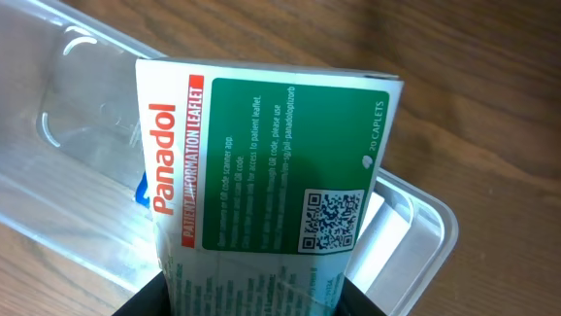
The horizontal offset in the image from the tool tip to the container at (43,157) is 0.193m to the left.
In the pointing direction, the distance still to close between the jaws and the container is 0.196m.
